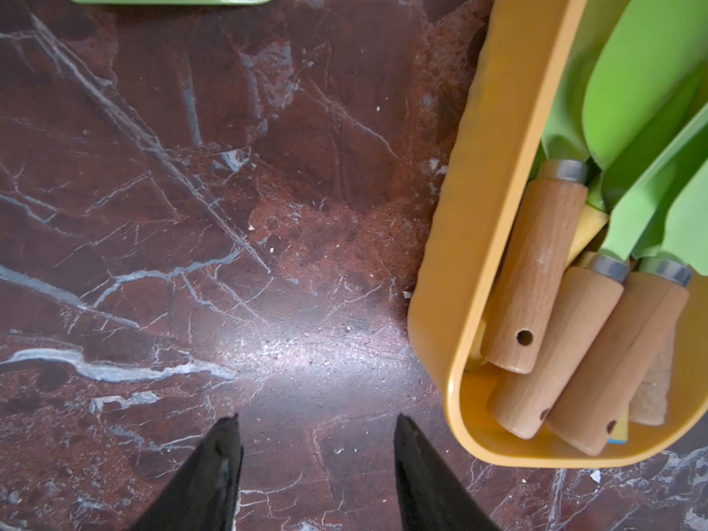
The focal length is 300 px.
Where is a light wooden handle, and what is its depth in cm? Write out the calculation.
Pixel: (598, 393)
Opposite edges: (570, 443), (663, 278)
Span in the image = sqrt((663 - 570)**2 + (443 - 278)**2) = 189 px
Physical span ~ 8.0 cm
Depth = focal length * physical span / span in the image = 300 * 8.0 / 189 = 12.7 cm
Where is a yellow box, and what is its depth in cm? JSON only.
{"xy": [533, 28], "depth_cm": 10.7}
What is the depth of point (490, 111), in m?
0.12
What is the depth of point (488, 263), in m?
0.11
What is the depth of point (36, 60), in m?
0.12
